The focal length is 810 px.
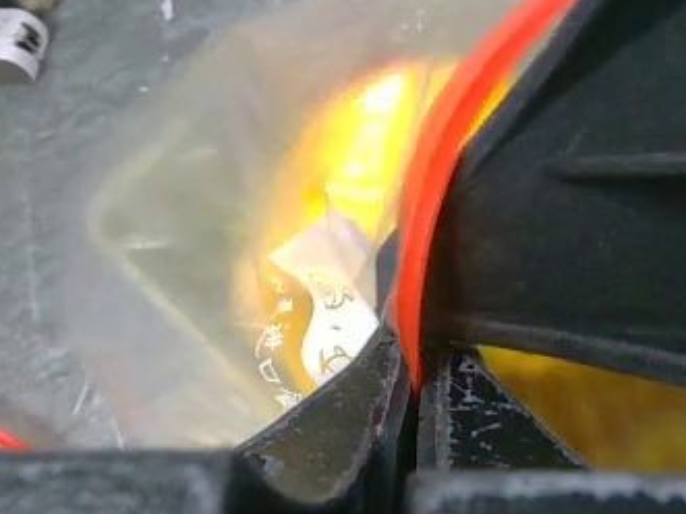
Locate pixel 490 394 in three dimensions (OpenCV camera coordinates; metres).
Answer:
(0.019, 0.018, 0.103)

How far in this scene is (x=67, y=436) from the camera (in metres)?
0.427

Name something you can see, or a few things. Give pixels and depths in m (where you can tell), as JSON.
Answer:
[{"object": "zipper", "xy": [463, 112]}, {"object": "bag", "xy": [187, 206], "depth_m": 0.459}]

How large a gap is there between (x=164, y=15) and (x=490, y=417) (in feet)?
1.524

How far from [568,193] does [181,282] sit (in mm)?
361

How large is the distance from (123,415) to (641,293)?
364 mm

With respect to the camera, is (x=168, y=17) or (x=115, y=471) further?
(x=168, y=17)

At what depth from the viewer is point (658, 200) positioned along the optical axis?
93mm

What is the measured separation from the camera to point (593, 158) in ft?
0.317

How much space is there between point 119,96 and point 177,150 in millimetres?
56

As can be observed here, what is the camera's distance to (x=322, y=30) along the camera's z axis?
0.482 m

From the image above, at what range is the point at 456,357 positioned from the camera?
119 mm

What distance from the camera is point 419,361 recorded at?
0.116m

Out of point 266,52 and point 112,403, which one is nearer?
point 112,403

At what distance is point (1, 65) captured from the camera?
0.497 m

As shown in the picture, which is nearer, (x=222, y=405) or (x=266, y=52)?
(x=222, y=405)

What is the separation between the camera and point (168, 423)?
1.365 ft

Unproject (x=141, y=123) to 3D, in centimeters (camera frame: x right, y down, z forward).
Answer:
(-11.4, -7.7, 48.5)
